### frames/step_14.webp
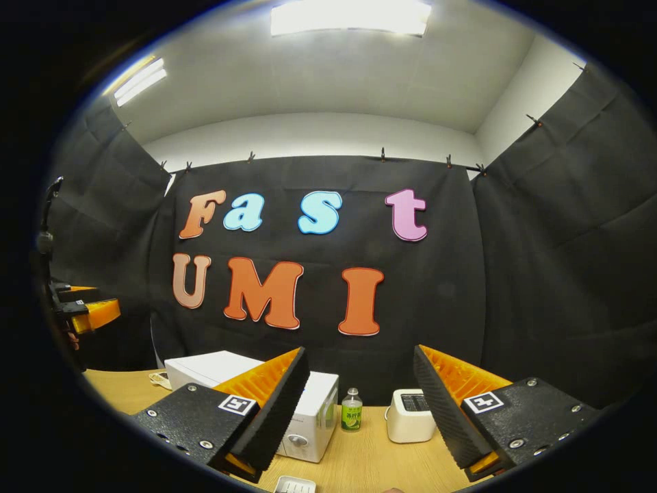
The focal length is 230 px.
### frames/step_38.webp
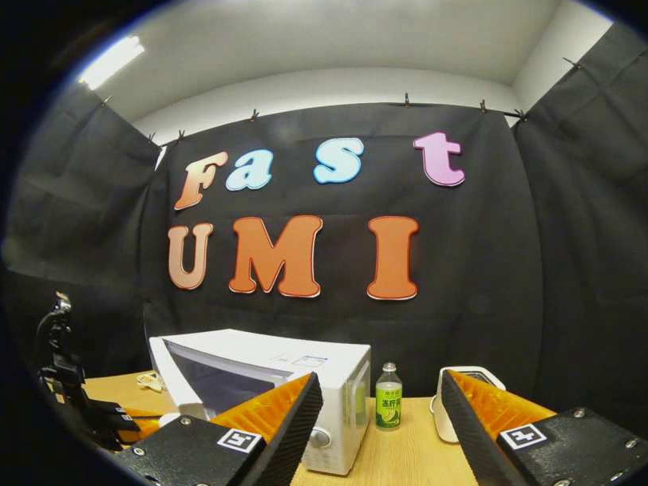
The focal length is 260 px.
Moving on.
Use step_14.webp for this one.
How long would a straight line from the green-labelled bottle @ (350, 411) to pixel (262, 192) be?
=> roughly 1053 millimetres
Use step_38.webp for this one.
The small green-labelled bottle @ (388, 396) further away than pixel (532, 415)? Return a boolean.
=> True
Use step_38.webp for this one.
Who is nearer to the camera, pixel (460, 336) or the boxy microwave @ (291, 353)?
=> The boxy microwave @ (291, 353) is the nearer one.
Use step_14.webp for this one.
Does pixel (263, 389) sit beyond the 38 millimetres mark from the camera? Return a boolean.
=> True
